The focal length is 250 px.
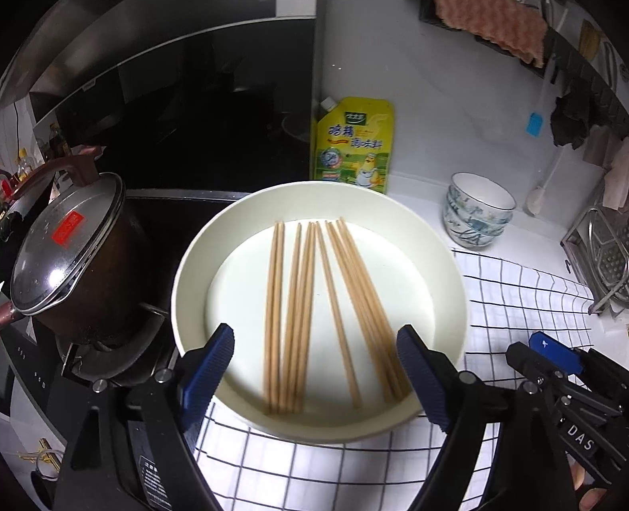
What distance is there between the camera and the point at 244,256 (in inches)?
11.69

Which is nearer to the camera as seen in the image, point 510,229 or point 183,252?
point 183,252

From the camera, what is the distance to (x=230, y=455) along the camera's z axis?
167 mm

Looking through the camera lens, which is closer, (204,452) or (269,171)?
(204,452)

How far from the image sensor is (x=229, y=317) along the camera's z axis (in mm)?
245

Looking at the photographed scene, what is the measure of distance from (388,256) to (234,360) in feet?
0.726

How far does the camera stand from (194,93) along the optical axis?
0.271 metres

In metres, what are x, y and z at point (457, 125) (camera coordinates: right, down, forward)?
(0.241, -0.221, 0.318)

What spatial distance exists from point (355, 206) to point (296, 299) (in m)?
0.149

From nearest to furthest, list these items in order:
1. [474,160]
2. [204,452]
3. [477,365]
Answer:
[204,452], [477,365], [474,160]

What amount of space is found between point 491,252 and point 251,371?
1.387 ft

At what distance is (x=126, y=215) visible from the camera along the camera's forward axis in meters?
0.191

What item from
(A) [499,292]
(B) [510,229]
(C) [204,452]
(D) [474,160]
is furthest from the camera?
(B) [510,229]

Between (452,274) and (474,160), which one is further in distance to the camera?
(474,160)

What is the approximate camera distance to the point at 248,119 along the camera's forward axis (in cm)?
30.2

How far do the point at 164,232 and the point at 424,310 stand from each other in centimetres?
40.3

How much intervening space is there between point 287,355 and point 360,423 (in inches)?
3.76

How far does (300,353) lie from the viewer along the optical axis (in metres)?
0.224

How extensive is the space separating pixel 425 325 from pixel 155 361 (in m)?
0.311

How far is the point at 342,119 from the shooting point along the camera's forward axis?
0.347 metres

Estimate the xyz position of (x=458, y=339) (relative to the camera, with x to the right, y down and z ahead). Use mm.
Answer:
(134, 77, 188)

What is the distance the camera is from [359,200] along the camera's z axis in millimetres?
315

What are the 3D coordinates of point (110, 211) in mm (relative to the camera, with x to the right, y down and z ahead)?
(-182, -41, 159)
